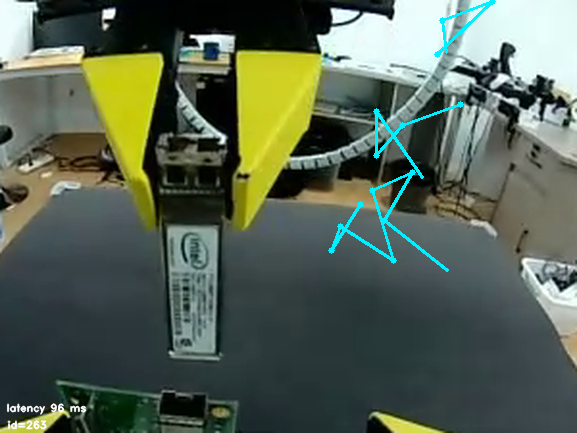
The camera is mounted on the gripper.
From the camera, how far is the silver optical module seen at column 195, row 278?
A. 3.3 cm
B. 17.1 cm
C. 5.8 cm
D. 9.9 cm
D
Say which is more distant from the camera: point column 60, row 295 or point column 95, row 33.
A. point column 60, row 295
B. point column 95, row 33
B
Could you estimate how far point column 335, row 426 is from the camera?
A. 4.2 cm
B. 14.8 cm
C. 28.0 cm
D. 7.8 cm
C
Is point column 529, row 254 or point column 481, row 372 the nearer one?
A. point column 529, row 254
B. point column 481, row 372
B
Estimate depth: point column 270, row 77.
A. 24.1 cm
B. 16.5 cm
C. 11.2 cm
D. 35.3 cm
C
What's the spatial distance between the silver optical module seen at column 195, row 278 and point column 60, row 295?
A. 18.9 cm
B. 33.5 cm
B
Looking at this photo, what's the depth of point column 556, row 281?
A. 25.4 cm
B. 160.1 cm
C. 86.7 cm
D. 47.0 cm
B
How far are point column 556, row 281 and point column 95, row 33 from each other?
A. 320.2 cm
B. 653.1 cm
A
